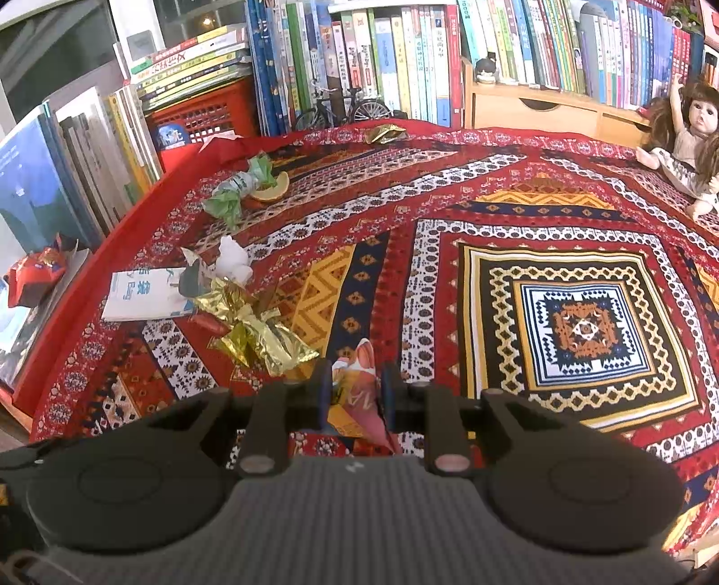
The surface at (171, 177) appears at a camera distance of 458 mm.
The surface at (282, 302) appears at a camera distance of 301 mm.
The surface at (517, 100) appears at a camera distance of 452 mm.
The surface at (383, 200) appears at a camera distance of 392 mm.
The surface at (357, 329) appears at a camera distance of 269 mm.
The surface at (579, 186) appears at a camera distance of 380 mm.
